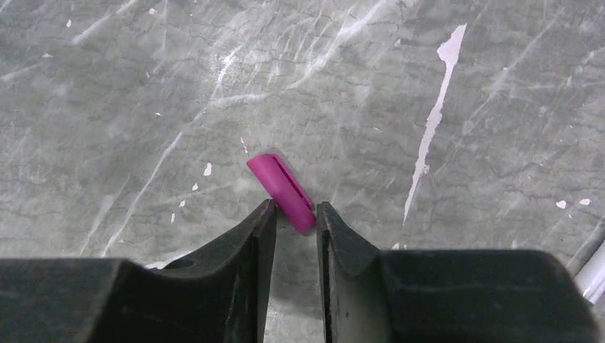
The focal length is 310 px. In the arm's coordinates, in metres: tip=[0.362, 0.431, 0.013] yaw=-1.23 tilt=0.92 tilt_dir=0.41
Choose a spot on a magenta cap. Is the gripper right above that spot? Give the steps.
Magenta cap: pixel (270, 169)
Spot straight below the gripper: (296, 209)
Gap right in the image ≈ -0.012 m
Gap up in the image ≈ 0.019 m
Image right, in the arm's axes = (cos(yaw), sin(yaw)) = (cos(-1.23), sin(-1.23)) = (0.334, -0.942)
Image up, in the arm's axes = (-sin(yaw), cos(yaw)) = (0.942, 0.334)
Move = gap right × image right + gap up × image up = -0.012 × (0.334, -0.942) + 0.019 × (0.942, 0.334) = (0.014, 0.018) m
Goal = tip + move = (0.362, 0.431) + (0.014, 0.018) = (0.376, 0.449) m
Distance to move = √(0.014² + 0.018²) = 0.023 m
Lined up (within 0.02 m)? 0.023 ≥ 0.02, so no
